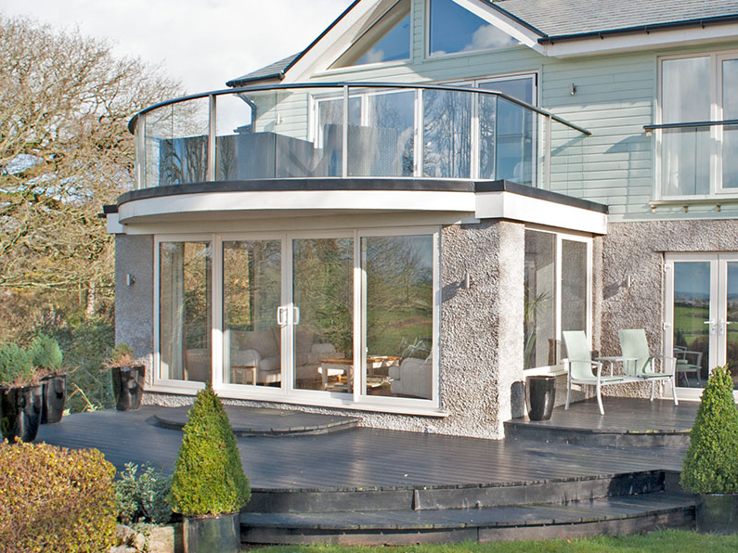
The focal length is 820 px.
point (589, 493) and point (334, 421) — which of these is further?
point (334, 421)

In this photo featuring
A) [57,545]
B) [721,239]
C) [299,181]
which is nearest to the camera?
[57,545]

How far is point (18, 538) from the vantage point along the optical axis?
17.4ft

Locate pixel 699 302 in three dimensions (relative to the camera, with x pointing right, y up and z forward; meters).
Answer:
(4.55, -0.35, 11.26)

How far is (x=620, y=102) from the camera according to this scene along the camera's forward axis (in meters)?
11.7

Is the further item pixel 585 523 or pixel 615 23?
pixel 615 23

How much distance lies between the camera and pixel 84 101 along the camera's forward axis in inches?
778

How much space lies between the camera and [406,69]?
44.3 feet

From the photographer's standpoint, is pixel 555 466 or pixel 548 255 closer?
pixel 555 466

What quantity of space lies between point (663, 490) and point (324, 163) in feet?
16.3

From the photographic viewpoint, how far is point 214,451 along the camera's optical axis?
601cm

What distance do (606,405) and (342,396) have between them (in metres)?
3.51

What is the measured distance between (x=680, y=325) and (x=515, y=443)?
12.9 ft

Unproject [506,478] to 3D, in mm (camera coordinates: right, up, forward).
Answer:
(1200, -1764, 7157)

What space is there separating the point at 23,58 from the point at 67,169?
8.37 ft

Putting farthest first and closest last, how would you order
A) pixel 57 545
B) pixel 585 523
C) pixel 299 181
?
pixel 299 181 → pixel 585 523 → pixel 57 545

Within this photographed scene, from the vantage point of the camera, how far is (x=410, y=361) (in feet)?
32.0

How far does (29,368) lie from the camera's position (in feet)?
31.2

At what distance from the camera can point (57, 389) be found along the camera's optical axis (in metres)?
10.4

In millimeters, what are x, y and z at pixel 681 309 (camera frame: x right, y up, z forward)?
(4354, -459, 11394)

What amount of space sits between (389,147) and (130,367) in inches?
191

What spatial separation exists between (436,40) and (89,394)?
39.3ft

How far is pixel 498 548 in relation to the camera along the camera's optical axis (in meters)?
6.13
